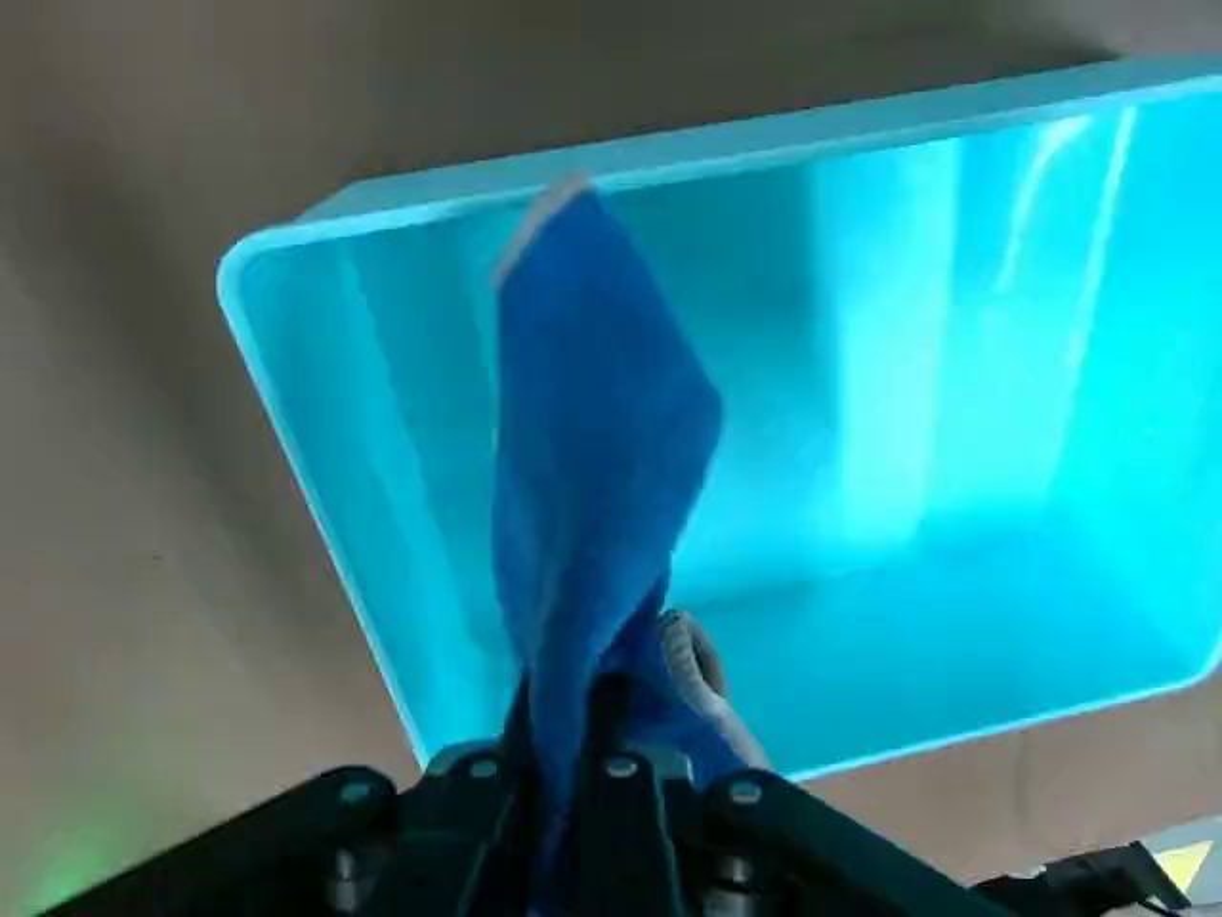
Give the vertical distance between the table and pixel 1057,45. 0.0cm.
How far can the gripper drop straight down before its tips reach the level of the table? 16.0cm.
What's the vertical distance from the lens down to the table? 26.4cm.
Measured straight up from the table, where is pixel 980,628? 5.4cm.
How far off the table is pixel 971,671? 7.4cm.
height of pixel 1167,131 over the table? 2.1cm.
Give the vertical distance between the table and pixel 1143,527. 6.0cm.
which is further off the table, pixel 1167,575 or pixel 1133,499 Pixel 1167,575.
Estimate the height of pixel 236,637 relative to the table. 0.0cm.
